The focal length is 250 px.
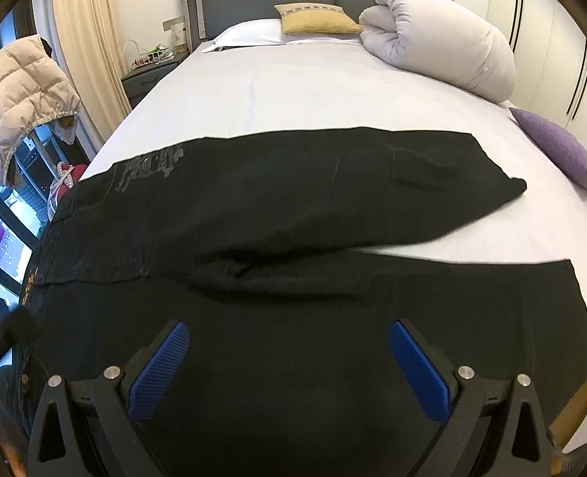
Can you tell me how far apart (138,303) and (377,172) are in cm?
28.1

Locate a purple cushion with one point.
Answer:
(562,149)

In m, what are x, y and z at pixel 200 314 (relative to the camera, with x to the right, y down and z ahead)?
(-0.069, 0.057, 0.166)

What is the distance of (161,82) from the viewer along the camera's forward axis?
24.59 inches

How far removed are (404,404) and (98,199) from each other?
0.391 meters

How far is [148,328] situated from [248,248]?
106mm

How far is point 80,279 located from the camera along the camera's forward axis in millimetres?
175

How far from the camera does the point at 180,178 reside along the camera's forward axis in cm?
26.0

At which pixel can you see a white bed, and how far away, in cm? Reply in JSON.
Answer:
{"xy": [272, 89], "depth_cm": 44.6}

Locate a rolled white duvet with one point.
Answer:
(443, 42)

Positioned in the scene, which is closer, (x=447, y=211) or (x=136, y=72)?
(x=447, y=211)

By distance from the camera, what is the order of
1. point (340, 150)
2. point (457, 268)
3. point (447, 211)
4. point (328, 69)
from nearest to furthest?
point (457, 268) < point (447, 211) < point (340, 150) < point (328, 69)

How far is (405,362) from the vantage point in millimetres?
89

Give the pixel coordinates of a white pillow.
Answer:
[248, 34]

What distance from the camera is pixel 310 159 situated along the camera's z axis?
28.1cm

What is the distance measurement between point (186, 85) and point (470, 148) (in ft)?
2.294

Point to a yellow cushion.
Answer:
(315, 18)

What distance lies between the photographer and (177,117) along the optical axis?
39.2 centimetres

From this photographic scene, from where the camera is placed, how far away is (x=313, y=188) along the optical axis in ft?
0.815

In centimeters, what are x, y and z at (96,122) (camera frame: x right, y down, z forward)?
(-120.5, -73.4, 100.8)

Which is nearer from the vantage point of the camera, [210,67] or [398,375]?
[398,375]

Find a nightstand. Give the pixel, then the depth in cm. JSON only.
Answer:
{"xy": [149, 74], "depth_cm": 112.3}

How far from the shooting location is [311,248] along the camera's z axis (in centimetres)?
20.3
